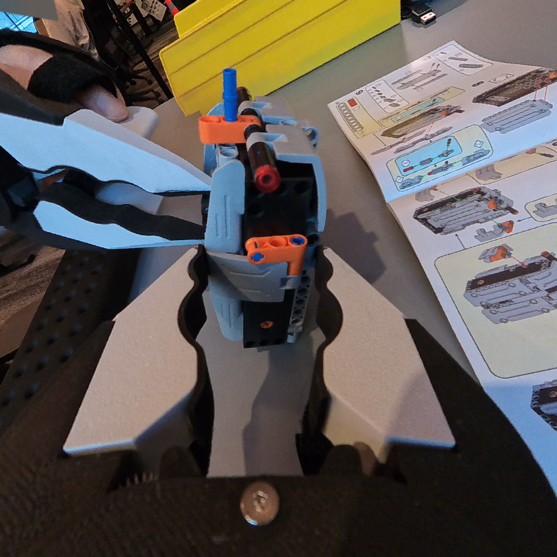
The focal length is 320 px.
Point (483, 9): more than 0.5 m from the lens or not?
No

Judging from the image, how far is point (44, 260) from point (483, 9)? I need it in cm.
Straight line: 258.4 cm.

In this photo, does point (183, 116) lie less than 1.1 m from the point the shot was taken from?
Yes

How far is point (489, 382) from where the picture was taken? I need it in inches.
I'd say 5.5 in.

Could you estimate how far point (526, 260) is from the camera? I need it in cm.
Roughly 16.0 cm.

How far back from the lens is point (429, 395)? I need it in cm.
7.3 cm, roughly.

